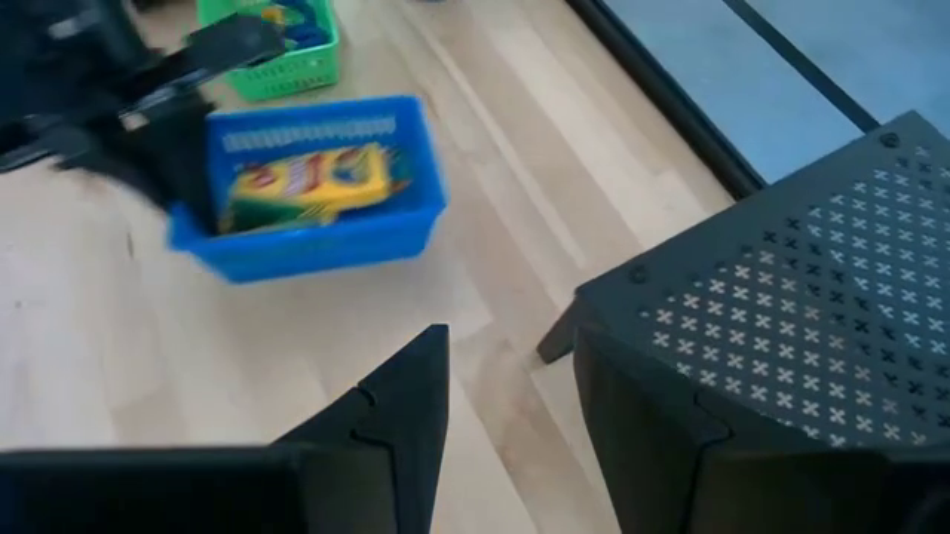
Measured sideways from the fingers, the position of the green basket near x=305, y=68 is 0.16 m to the left.
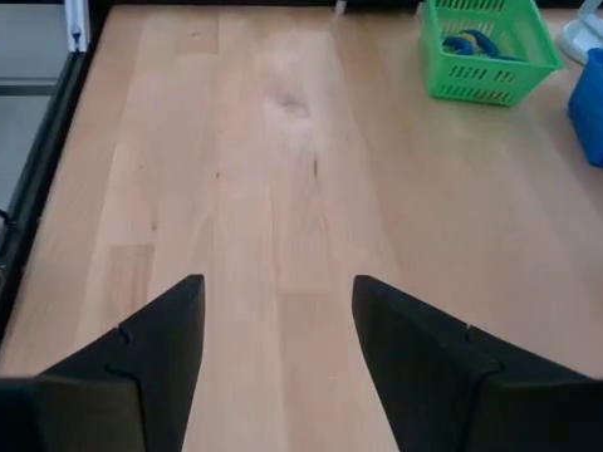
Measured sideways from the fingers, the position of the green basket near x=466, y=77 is 0.21 m to the right.
